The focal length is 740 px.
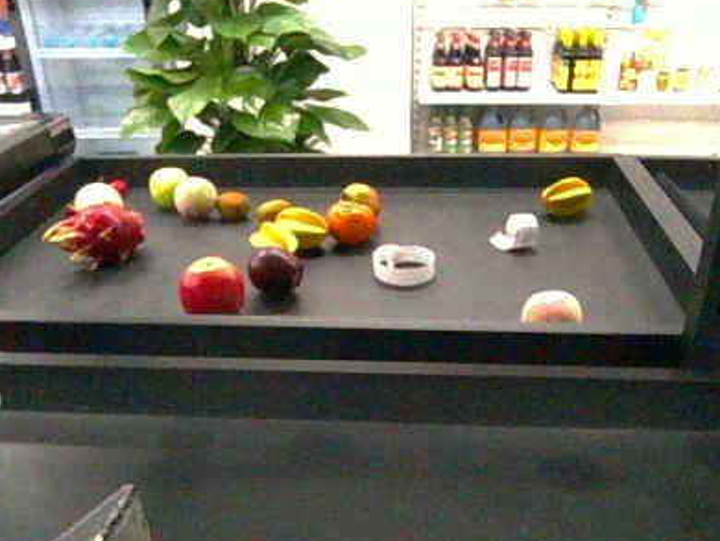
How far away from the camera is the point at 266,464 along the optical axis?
2.548 ft

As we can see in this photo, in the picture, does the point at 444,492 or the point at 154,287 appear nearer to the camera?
the point at 444,492

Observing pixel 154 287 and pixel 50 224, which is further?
pixel 50 224

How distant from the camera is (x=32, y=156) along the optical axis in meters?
1.496

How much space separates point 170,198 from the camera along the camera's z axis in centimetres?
150.7

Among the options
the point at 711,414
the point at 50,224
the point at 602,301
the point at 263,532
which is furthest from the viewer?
the point at 50,224

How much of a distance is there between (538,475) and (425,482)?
0.388ft

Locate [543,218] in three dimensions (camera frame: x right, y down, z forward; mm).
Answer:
(346, -95, 1394)

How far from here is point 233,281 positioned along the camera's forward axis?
1060 millimetres

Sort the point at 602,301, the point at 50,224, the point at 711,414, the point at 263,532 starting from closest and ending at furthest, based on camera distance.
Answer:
the point at 263,532 → the point at 711,414 → the point at 602,301 → the point at 50,224

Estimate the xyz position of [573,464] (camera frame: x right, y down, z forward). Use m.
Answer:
(0.226, 0.205, 0.760)

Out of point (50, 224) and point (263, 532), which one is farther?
point (50, 224)

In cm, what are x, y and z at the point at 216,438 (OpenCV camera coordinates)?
(-16.2, 19.0, 82.0)

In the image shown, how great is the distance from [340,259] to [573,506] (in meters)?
0.656

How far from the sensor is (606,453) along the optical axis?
0.773 metres

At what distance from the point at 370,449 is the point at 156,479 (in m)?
0.230

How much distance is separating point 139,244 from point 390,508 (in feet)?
2.636

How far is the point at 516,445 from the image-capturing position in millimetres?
789

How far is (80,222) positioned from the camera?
1200 millimetres

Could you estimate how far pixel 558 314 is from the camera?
3.259 feet

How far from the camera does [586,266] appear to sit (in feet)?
3.947

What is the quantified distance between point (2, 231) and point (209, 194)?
37.6 cm

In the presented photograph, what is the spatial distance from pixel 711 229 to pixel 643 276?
399 mm
